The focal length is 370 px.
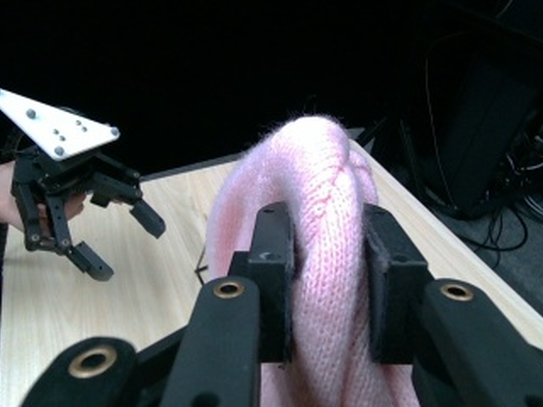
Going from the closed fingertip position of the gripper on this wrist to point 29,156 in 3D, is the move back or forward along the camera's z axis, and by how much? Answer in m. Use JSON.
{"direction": "forward", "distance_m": 0.208}

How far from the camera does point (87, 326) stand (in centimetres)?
42.5

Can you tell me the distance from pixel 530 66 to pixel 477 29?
0.669 ft

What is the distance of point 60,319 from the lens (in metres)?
0.43

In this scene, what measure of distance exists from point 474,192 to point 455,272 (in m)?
1.13

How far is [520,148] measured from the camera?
1518mm

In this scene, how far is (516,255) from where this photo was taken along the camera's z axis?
1.53 metres

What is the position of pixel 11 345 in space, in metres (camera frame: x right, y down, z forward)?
(-0.281, 0.153, 0.406)

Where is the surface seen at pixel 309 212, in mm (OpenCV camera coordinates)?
(9, 2, 86)

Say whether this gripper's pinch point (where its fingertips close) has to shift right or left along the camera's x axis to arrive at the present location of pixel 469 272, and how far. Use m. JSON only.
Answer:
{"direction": "right", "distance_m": 0.269}

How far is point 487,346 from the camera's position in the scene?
0.05 meters

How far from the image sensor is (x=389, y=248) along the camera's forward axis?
0.08 meters

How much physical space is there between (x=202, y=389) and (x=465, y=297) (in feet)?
0.16

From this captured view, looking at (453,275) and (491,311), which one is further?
(453,275)

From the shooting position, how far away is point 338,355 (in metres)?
0.08

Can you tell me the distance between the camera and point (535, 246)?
1578 mm

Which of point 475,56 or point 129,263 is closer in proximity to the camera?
point 129,263

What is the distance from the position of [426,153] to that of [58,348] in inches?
62.20

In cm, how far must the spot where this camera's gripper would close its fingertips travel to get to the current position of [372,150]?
168.7

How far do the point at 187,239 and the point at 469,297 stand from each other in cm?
48.7

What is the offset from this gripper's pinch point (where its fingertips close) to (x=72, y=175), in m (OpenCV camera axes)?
(-0.194, -0.032, 0.230)

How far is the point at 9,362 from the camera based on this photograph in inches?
15.47

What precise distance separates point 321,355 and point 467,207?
5.464 ft

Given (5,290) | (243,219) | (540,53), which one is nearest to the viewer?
(243,219)

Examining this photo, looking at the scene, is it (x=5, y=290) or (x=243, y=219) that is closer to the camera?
(x=243, y=219)

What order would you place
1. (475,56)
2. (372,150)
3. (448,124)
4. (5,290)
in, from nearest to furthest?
1. (5,290)
2. (475,56)
3. (448,124)
4. (372,150)

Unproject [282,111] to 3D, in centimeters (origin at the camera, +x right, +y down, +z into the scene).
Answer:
(4.3, -34.9, 139.1)
